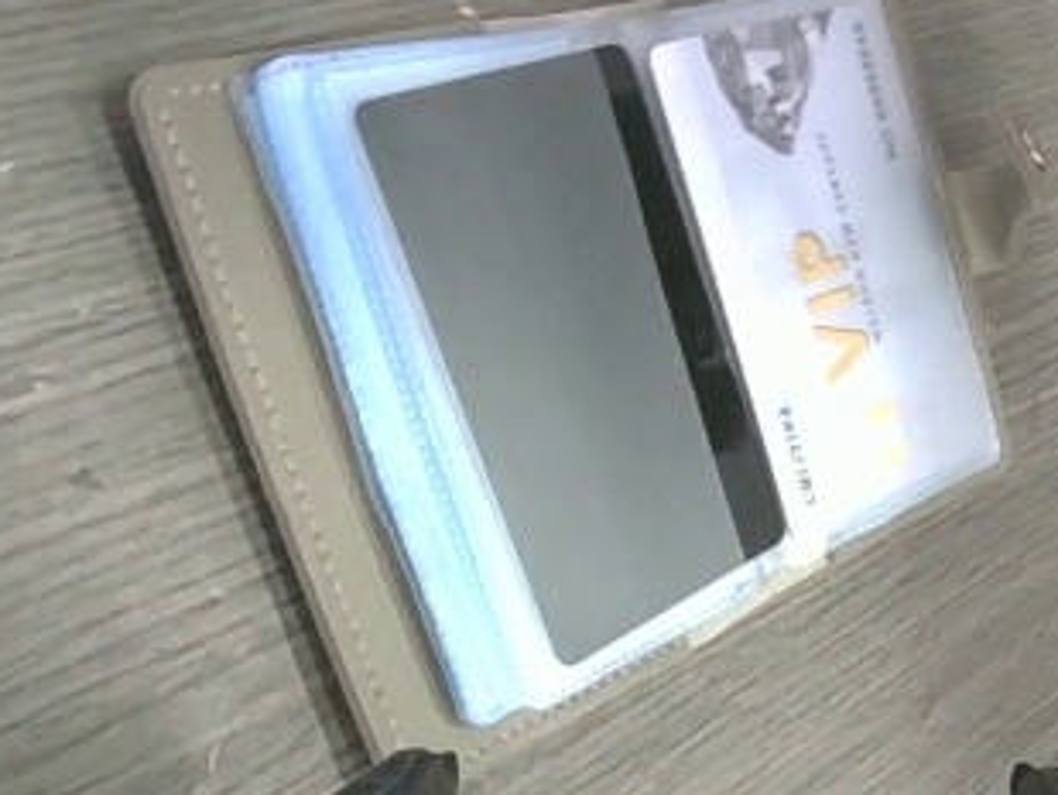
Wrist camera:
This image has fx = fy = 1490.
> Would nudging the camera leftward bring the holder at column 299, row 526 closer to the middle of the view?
yes
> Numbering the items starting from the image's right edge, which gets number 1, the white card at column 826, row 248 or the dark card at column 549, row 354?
the white card
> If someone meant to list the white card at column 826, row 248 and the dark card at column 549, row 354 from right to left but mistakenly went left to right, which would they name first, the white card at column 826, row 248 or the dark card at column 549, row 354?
the dark card
